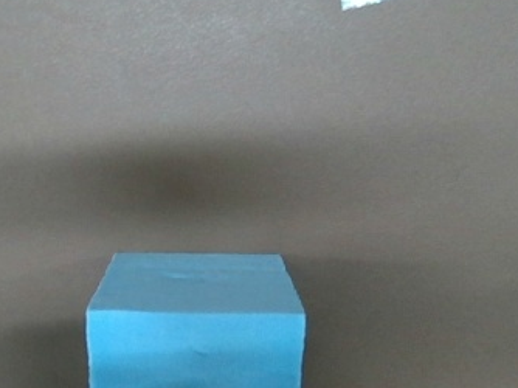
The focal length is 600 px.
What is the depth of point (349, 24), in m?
0.206
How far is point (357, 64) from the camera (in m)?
0.208
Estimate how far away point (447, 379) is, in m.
0.229
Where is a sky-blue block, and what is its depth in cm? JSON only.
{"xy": [196, 334], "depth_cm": 15.9}
